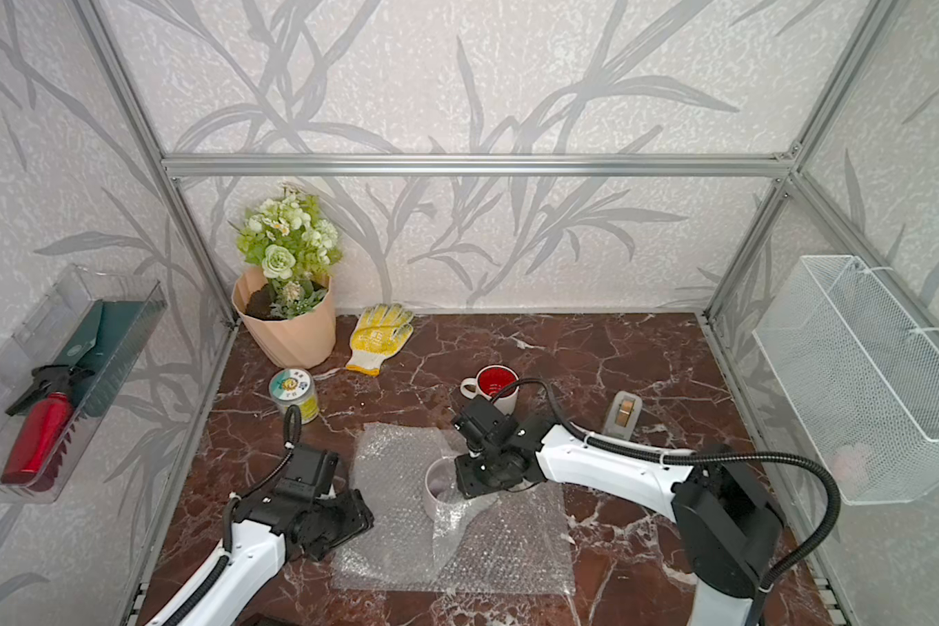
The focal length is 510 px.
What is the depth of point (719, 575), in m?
0.49
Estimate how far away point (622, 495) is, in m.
0.56
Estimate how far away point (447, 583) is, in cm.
83.6
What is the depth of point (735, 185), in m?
1.02
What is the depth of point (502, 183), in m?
1.02
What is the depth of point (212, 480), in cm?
95.8
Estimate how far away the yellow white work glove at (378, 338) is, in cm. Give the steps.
Edges: (354, 328), (403, 348)
Physical size ≈ 12.6 cm
Size in the image = √((403 - 354)² + (348 - 328)²) = 53 px
Distance = focal length · physical size / size in the image = 510 · 12.6 / 53 = 121.2 cm
